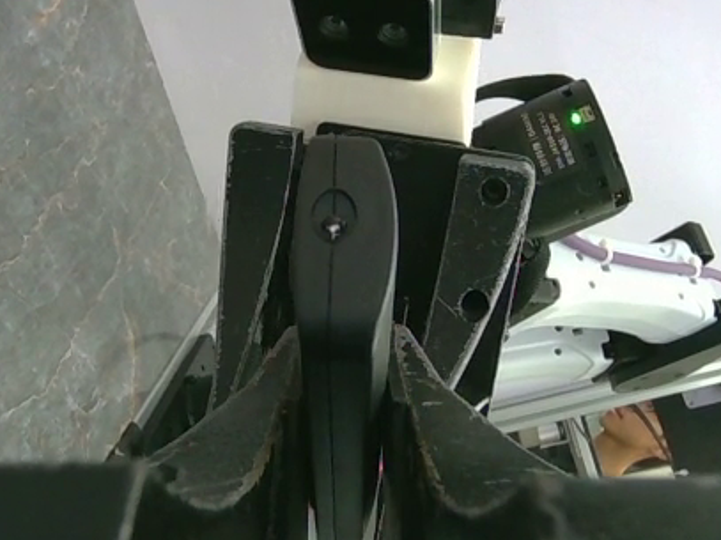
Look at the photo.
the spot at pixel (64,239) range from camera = 45 cm
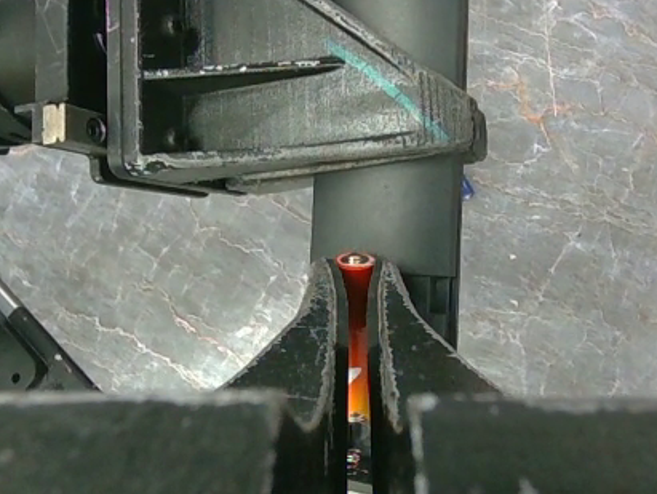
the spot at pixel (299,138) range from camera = 15 cm
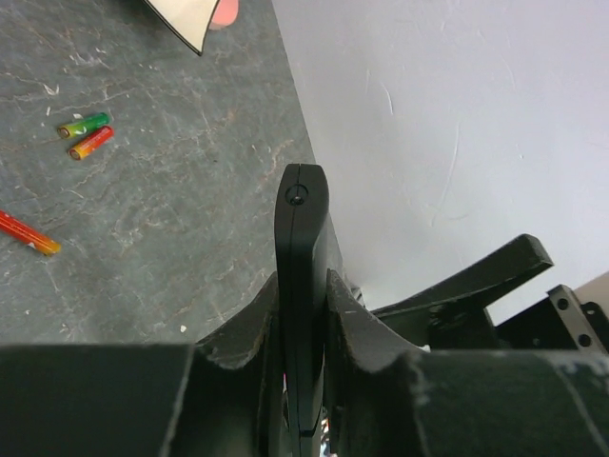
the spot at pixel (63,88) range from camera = 29 cm
